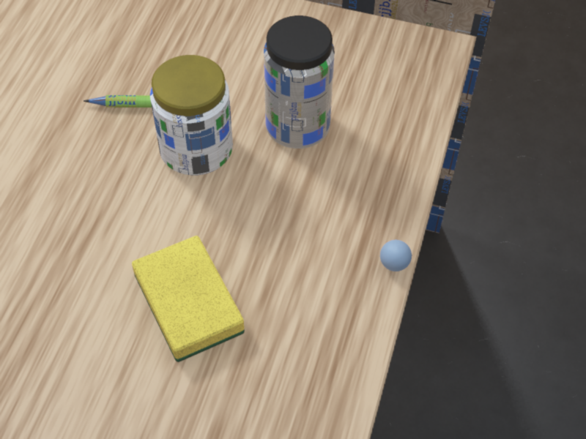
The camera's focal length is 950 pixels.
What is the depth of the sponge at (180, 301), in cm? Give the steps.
Physical span ≈ 7.6 cm
Edges: (153, 314), (222, 281)
Apparent span = sqrt((222 - 153)^2 + (314 - 281)^2) = 76 px
Depth = focal length * physical span / apparent span = 950 * 7.6 / 76 = 95.0 cm
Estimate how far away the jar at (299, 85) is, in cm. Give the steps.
Physical span ≈ 15.1 cm
Edges: (299, 15), (299, 148)
Apparent span = 148 - 15 = 133 px
Depth = focal length * physical span / apparent span = 950 * 15.1 / 133 = 107.9 cm
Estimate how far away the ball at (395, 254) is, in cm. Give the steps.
Physical span ≈ 3.1 cm
Edges: (395, 240), (395, 271)
Apparent span = 271 - 240 = 31 px
Depth = focal length * physical span / apparent span = 950 * 3.1 / 31 = 95.0 cm
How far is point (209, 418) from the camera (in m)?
0.897
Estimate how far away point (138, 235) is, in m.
1.014
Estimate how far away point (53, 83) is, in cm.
113.6
